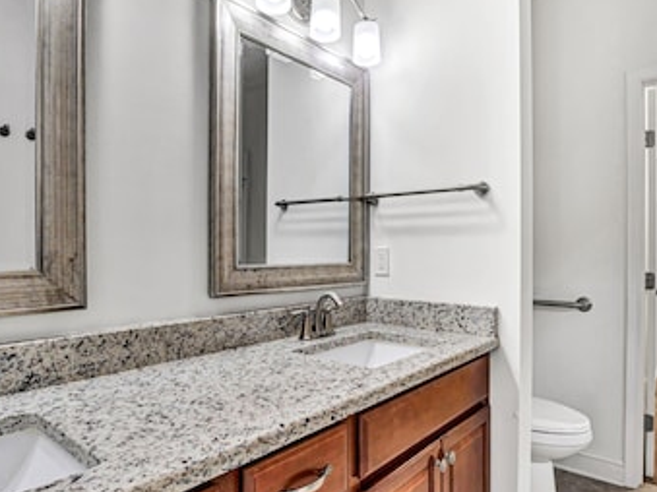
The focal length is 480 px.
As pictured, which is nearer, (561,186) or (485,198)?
(485,198)

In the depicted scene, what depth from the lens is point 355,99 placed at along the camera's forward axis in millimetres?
1876

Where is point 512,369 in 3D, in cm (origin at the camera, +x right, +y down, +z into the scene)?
(61, 41, 152)

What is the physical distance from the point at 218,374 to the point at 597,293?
2027mm

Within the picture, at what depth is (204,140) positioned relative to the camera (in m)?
1.39

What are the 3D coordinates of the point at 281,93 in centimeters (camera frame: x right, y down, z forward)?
(-15, -51, 163)

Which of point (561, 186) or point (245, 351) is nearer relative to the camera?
point (245, 351)

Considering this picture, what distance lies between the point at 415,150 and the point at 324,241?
49 centimetres

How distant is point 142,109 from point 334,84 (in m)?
0.80

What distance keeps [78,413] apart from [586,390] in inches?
92.6

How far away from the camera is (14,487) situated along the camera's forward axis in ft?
2.56

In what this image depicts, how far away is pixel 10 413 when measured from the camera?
2.81ft

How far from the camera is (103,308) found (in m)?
1.16

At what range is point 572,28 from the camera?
250 centimetres

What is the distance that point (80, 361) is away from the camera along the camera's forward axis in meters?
1.08

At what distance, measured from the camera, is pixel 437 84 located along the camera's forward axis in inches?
68.4

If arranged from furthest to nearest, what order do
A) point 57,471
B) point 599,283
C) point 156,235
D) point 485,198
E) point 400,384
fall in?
1. point 599,283
2. point 485,198
3. point 156,235
4. point 400,384
5. point 57,471

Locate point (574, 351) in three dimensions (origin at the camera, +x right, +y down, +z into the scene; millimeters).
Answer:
(1281, 550, 2396)

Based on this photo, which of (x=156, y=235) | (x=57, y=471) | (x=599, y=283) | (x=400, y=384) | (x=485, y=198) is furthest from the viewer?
(x=599, y=283)

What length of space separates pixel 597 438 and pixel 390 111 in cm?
191

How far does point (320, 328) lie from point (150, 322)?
55 centimetres

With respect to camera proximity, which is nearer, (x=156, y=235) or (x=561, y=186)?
(x=156, y=235)

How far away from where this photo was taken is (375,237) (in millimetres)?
1913
